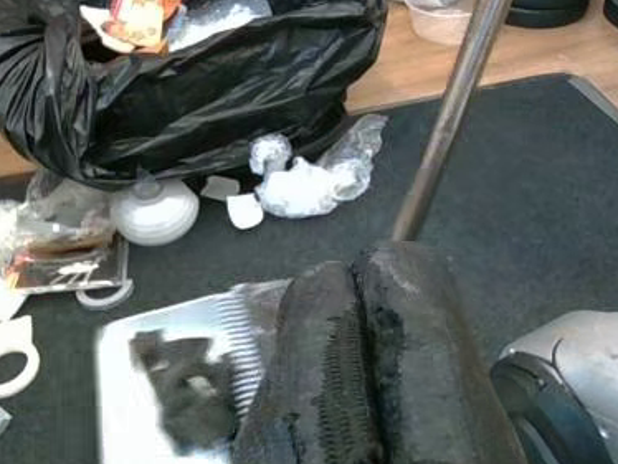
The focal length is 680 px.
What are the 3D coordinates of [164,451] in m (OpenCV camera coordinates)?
(-0.130, 0.199, 0.631)

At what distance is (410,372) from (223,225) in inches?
30.79

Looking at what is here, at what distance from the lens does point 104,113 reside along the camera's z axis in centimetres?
75.2

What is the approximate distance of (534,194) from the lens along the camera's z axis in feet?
2.816

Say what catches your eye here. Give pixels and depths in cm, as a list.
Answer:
- dark mat [579, 217]: 82.8 cm

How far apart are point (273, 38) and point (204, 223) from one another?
0.247m

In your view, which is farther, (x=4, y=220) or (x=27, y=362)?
(x=4, y=220)

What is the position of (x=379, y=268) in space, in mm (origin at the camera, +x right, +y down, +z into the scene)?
(9, 4, 84)

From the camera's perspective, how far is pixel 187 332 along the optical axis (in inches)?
28.37

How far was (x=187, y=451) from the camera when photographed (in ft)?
2.062

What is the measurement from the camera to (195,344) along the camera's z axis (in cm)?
70.7

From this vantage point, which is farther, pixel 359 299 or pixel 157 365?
pixel 157 365

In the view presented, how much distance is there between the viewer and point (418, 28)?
1173mm

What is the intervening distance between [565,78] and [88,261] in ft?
2.536

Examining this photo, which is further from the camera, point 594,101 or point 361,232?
point 594,101

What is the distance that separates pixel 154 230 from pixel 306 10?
12.82 inches

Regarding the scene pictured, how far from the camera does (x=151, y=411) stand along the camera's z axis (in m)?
0.658

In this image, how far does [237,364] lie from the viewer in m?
0.687
